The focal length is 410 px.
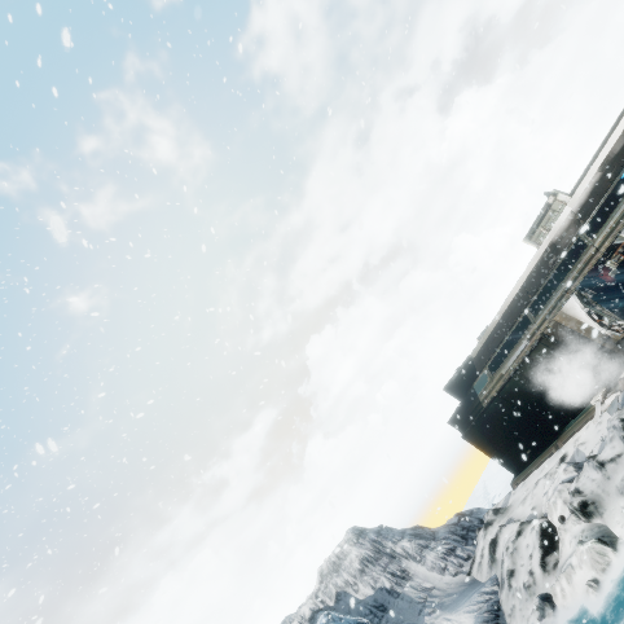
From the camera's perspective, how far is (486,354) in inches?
816

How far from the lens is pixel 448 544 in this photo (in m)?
19.1

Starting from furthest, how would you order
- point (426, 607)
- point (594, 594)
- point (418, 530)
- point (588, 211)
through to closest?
1. point (418, 530)
2. point (426, 607)
3. point (588, 211)
4. point (594, 594)

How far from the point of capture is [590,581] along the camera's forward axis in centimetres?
1037

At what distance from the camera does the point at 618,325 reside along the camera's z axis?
569 inches

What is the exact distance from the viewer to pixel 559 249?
652 inches

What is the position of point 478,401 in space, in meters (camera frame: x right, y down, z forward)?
(7.75, 4.26, 19.99)

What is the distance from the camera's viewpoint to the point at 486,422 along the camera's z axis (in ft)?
64.1

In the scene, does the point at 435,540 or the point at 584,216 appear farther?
the point at 435,540

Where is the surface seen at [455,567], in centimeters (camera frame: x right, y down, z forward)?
(605, 1095, 1807)

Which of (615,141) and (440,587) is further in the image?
(440,587)

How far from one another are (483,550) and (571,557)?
6703 mm

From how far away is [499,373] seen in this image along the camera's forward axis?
18.6 m

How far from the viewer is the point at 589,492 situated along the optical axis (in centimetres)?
1217

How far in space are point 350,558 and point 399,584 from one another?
297cm

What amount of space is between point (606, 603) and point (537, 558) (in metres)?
2.98

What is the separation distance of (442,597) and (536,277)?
44.7 ft

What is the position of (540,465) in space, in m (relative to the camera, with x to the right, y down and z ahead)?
(9.41, 6.39, 17.78)

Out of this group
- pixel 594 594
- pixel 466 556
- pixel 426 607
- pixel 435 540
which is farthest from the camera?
pixel 435 540

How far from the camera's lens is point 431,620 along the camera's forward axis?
16.1 metres

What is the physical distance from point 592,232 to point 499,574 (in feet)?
49.6

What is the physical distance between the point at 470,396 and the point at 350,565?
1022 centimetres

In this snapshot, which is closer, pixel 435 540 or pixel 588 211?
pixel 588 211
